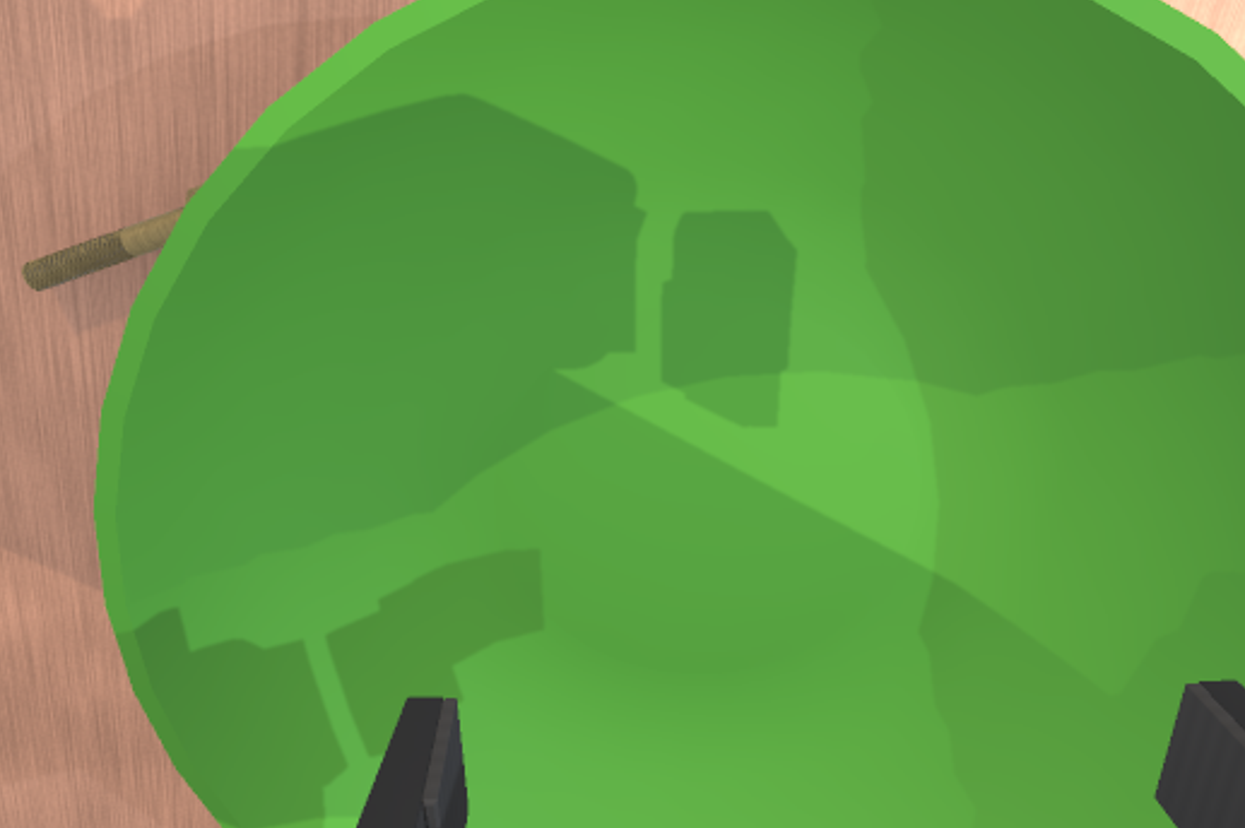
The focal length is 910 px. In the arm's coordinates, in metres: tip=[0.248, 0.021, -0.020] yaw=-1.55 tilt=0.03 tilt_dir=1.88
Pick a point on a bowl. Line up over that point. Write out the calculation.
Bowl: at (742, 448)
Spot straight below the gripper: (739, 493)
Error right in the picture ≈ 0.000 m
Error up in the picture ≈ 0.008 m
Picture right, in the arm's axes = (cos(yaw), sin(yaw)) = (cos(-1.55), sin(-1.55)) = (0.021, -1.000)
Picture up, in the arm's axes = (-sin(yaw), cos(yaw)) = (1.000, 0.021)
Move = error right · picture right + error up · picture up = 0.000 · (0.021, -1.000) + 0.008 · (1.000, 0.021) = (0.008, 0.000) m
Target = tip + move = (0.248, 0.021) + (0.008, 0.000) = (0.256, 0.021) m
Distance to move = √(0.008² + 0.000²) = 0.008 m
Lined up to begin with (within 0.02 m)? 0.008 < 0.02, so yes
